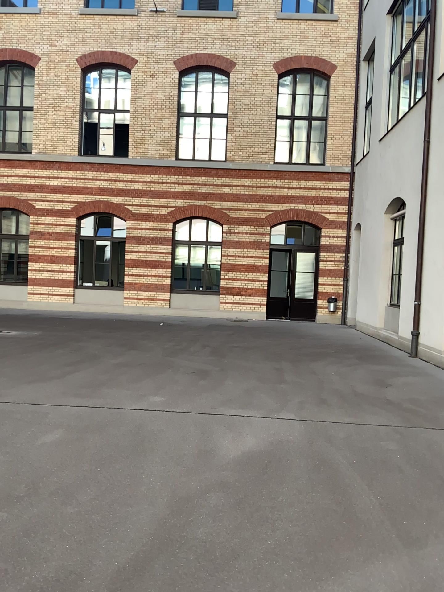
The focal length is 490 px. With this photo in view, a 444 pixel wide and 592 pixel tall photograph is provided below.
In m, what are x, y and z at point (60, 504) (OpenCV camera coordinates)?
(-0.96, 1.23, 2.89)

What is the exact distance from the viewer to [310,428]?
4.50 m

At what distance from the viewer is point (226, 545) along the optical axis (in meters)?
2.55

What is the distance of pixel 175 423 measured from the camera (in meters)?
4.43

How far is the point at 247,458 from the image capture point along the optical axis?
12.2 feet

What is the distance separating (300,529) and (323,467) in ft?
3.06

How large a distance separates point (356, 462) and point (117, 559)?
2021 millimetres

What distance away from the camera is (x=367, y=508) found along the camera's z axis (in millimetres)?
3002

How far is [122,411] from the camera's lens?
465 centimetres

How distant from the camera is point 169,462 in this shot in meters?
3.56

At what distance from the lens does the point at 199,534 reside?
2645mm

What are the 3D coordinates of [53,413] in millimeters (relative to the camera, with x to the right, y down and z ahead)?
(-1538, 1084, 4469)

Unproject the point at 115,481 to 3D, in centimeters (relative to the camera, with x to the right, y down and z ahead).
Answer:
(-70, 122, 322)

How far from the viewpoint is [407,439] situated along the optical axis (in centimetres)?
432
